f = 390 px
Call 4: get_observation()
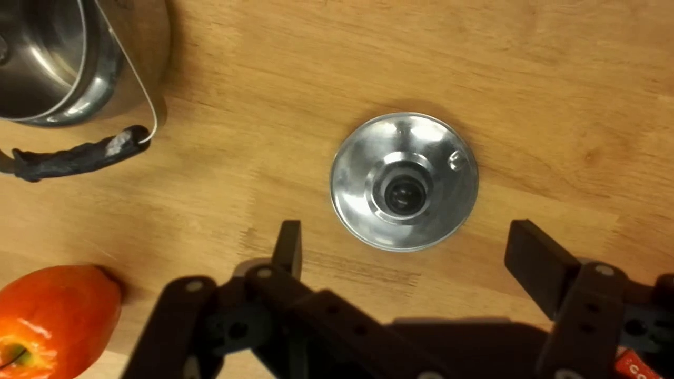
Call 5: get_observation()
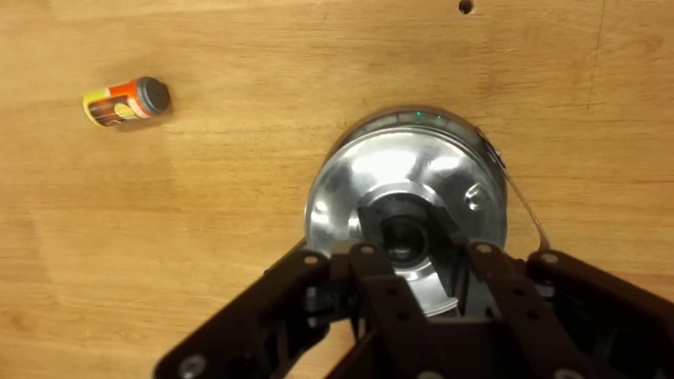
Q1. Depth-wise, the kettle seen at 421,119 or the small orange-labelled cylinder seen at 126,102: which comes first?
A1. kettle

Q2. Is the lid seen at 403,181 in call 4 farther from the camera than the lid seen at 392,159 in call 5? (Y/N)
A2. Y

